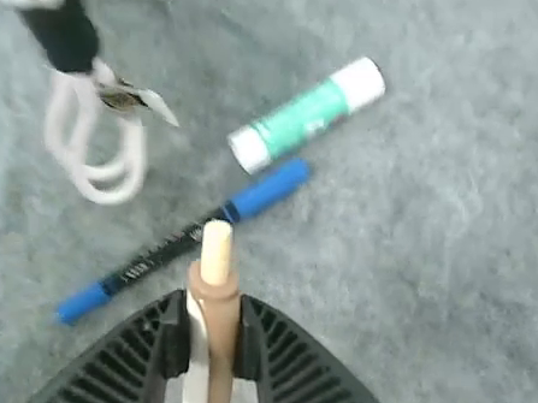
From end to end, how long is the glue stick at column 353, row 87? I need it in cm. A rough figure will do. It's about 8 centimetres long.
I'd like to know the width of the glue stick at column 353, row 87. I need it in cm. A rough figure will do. The glue stick at column 353, row 87: about 2 centimetres.
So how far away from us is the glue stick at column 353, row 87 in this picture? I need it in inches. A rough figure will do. Roughly 11 inches.
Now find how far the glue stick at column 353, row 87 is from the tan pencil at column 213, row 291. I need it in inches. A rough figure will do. My estimate is 7 inches.
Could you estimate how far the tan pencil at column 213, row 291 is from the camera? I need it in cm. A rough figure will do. Approximately 12 centimetres.
